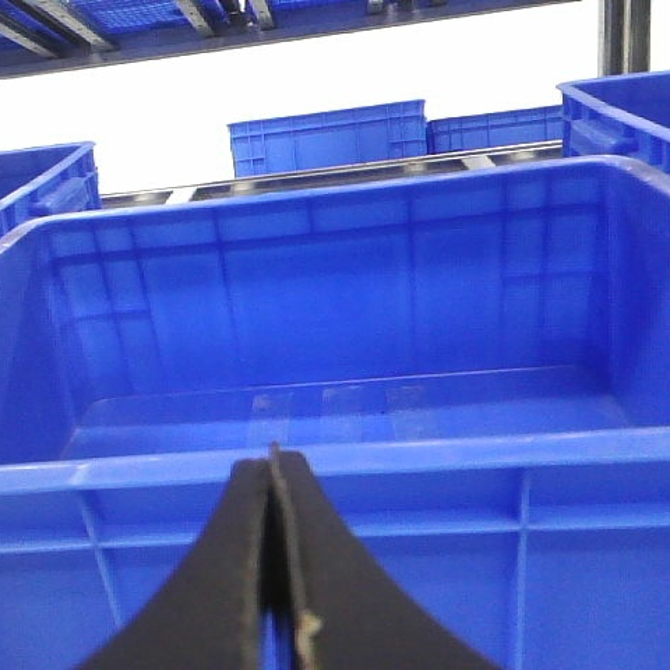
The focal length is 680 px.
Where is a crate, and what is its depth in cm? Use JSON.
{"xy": [383, 131], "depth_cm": 139.1}
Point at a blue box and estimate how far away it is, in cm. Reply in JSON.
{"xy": [656, 103], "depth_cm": 72.1}
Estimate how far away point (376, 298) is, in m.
0.504
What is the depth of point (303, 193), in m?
0.480
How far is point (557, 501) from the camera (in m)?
0.211
